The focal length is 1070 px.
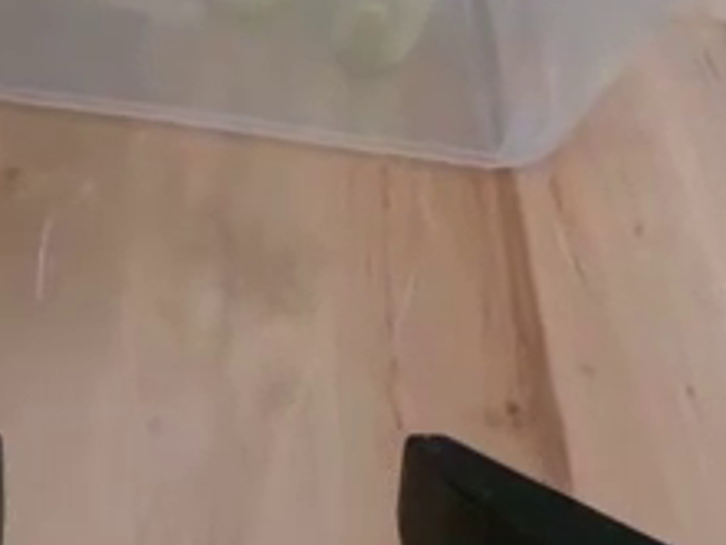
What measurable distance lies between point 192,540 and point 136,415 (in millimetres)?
28

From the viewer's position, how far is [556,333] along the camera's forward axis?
24.7cm

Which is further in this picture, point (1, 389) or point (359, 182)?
point (359, 182)

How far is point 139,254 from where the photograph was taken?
0.768 feet

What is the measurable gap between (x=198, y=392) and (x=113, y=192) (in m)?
0.055

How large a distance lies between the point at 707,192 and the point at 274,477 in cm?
13.4

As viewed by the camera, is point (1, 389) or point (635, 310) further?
point (635, 310)

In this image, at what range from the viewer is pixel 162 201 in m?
0.244

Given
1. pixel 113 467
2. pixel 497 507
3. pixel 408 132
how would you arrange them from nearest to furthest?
pixel 497 507, pixel 113 467, pixel 408 132

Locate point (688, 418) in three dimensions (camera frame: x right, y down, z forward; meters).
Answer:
(0.065, 0.031, 0.242)

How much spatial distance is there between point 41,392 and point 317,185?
0.276 ft

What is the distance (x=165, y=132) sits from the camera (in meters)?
0.256

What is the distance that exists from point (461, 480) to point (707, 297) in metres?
0.179

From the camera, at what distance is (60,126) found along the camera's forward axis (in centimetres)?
25.0

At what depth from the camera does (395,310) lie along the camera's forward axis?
0.241m

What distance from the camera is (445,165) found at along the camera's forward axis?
26.8 cm

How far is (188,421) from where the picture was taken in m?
0.214

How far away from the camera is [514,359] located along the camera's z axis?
0.789 ft

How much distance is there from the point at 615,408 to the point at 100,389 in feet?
0.354

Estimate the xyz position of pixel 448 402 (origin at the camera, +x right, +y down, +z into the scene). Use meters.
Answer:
(0.016, 0.027, 0.231)

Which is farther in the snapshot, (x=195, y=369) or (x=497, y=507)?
(x=195, y=369)

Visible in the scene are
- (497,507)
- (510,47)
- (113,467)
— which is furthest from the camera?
(510,47)

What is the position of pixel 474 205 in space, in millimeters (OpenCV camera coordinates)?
(24, -16, 263)
